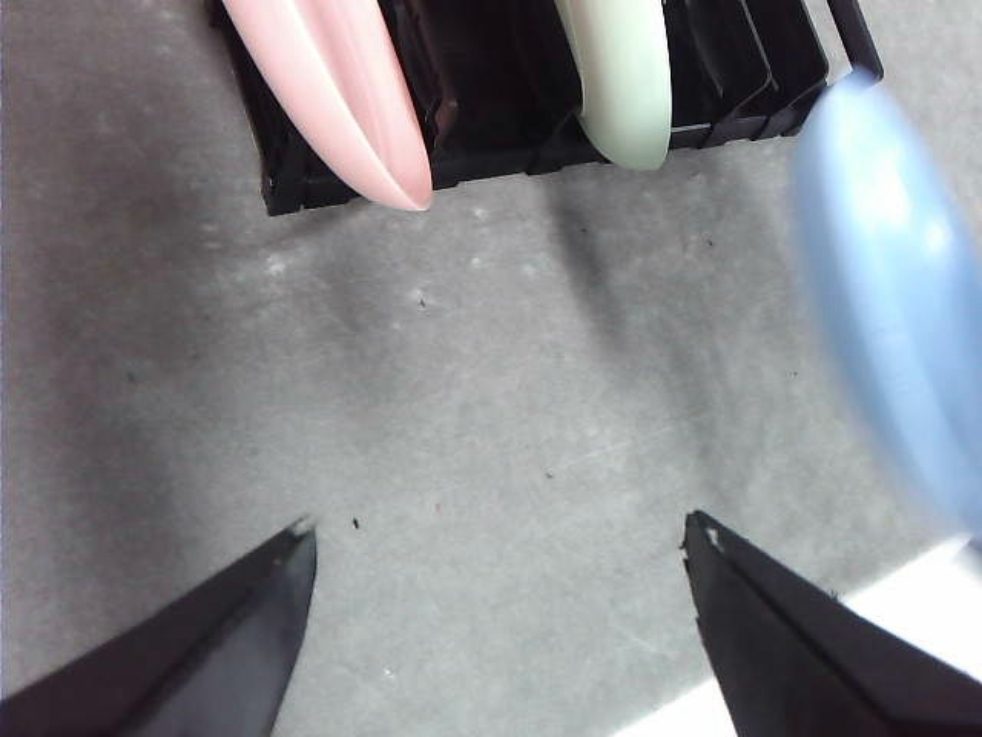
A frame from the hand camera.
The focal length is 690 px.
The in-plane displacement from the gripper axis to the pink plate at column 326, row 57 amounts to 59 mm left and 87 mm up.
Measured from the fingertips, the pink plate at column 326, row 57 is 181 mm away.
